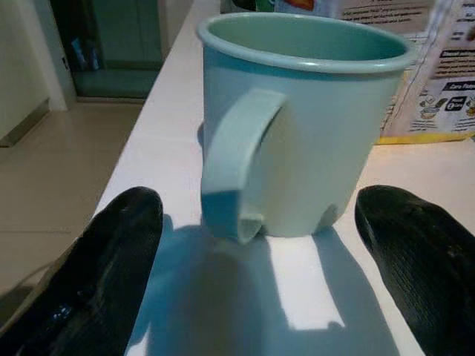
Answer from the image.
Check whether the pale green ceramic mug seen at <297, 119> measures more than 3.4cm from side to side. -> Yep.
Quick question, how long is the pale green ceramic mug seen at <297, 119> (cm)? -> 10.3cm end to end.
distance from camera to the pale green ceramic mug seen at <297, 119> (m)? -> The pale green ceramic mug seen at <297, 119> sits about 0.097m away.
